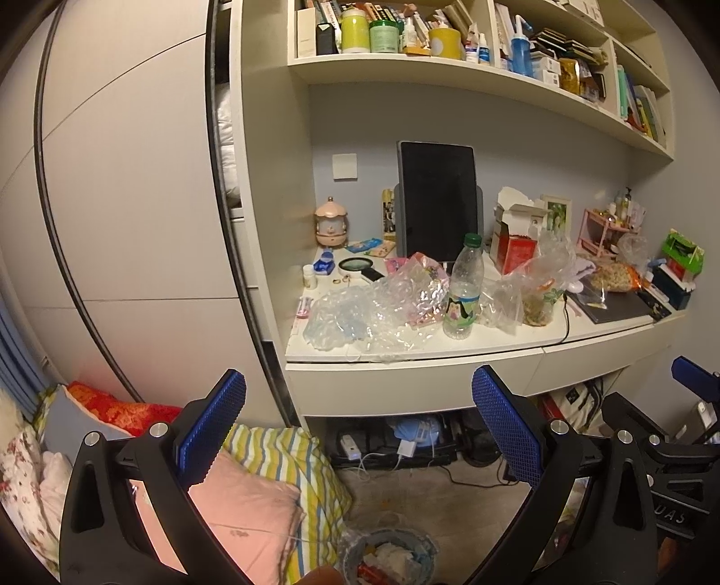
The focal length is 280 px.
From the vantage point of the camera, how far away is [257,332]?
1.952 ft

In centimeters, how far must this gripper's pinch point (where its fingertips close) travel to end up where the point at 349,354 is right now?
41.5

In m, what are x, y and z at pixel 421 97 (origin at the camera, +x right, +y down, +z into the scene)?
(0.217, -0.662, 0.758)

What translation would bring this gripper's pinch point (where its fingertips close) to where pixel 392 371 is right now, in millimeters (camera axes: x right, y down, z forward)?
(69, 122, 398)

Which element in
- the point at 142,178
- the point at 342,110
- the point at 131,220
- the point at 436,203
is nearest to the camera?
the point at 142,178

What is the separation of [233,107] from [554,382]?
91.9cm

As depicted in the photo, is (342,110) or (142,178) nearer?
(142,178)

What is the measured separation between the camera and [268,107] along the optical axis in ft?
1.32

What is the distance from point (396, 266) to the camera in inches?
26.50

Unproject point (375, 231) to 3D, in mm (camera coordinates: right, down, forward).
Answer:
(68, -226, 1020)

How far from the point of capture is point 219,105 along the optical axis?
14.10 inches

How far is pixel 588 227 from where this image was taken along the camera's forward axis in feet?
3.13

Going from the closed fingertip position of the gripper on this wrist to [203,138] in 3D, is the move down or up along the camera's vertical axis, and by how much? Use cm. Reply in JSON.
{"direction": "up", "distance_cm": 28.9}

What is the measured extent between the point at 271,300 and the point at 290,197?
0.861 ft

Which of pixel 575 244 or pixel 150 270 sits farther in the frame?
pixel 575 244

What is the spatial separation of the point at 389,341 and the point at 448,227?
0.35 meters

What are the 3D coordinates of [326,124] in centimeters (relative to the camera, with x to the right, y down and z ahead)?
(-10.6, -56.7, 81.5)

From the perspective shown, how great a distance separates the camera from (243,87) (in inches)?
11.42

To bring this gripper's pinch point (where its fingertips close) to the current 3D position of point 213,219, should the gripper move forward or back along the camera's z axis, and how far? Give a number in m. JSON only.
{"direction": "forward", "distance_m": 0.302}

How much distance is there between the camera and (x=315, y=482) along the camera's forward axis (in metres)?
0.60

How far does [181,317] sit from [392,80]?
924 millimetres

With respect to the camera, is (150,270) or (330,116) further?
(330,116)

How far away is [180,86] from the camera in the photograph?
29.6cm

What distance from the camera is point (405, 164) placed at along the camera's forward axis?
2.110 feet

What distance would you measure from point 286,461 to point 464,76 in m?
1.18

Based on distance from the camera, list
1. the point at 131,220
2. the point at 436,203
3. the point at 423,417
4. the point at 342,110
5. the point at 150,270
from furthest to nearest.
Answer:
1. the point at 423,417
2. the point at 342,110
3. the point at 436,203
4. the point at 150,270
5. the point at 131,220

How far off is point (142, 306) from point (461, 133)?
111.9 cm
